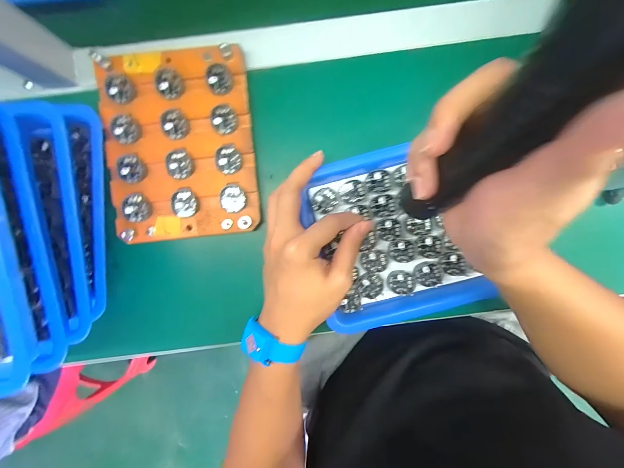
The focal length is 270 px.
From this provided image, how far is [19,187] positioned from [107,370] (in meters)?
1.110

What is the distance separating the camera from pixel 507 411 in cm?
22.8

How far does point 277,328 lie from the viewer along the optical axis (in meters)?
0.254

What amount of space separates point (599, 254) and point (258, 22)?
1.810 feet

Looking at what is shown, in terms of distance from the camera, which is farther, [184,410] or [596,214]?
[184,410]

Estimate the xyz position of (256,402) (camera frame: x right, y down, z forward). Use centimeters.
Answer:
(-5.8, 17.4, 28.1)

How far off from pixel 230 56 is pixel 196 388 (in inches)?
69.52

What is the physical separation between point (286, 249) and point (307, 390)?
10.31 inches

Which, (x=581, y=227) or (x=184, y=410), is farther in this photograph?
(x=184, y=410)

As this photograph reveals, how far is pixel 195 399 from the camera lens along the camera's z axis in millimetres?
1560

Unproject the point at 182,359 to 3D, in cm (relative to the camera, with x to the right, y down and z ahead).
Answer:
(-68.8, 66.4, 143.7)

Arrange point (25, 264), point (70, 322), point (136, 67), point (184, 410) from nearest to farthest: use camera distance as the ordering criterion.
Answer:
point (25, 264)
point (70, 322)
point (136, 67)
point (184, 410)

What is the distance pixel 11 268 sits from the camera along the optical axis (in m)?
0.191

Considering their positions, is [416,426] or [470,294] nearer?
[416,426]

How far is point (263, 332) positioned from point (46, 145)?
257mm

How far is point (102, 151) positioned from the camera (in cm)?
27.1

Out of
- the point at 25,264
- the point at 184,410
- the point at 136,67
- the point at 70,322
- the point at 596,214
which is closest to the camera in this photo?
the point at 25,264

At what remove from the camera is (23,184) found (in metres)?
0.212

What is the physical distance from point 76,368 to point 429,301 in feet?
2.892

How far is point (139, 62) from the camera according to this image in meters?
0.271

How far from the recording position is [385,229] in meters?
0.287

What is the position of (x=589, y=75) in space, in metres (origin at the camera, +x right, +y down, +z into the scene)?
(0.092, -0.053, 0.090)

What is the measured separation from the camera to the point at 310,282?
0.227 metres
